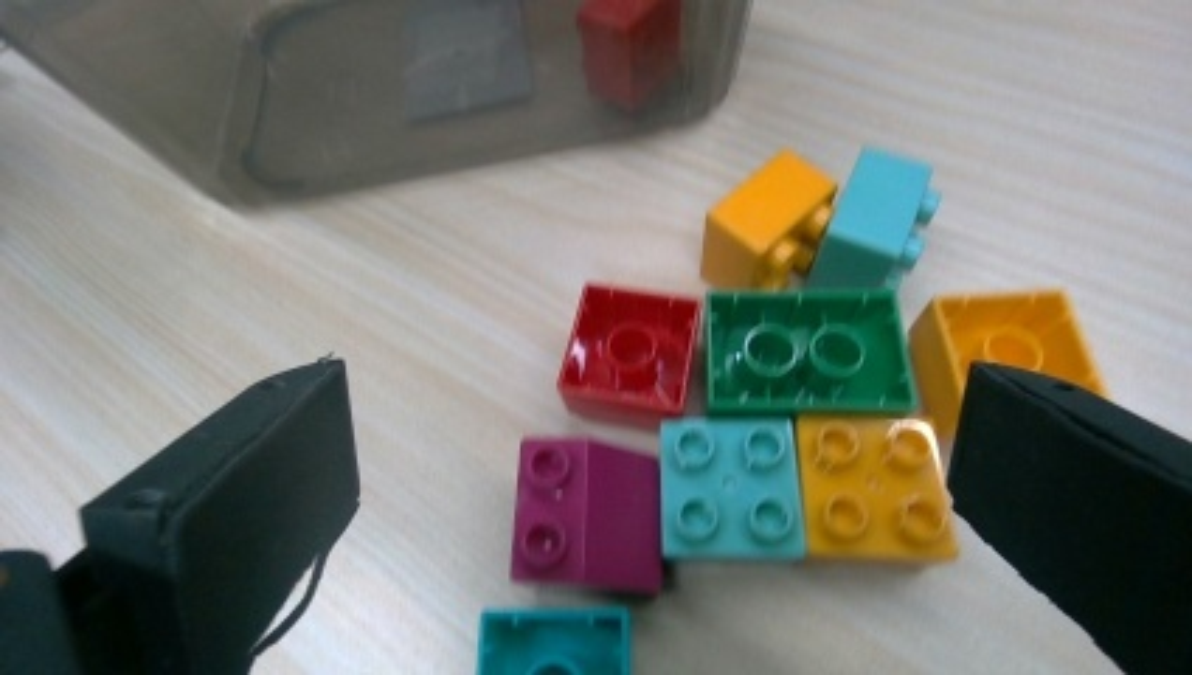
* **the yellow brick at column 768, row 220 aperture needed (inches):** 1.7
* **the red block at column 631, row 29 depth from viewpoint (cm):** 17.4
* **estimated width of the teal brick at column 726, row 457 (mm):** 31
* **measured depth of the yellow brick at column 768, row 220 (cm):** 15.9
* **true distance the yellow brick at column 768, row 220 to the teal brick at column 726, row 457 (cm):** 6.2
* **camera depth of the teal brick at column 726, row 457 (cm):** 14.4
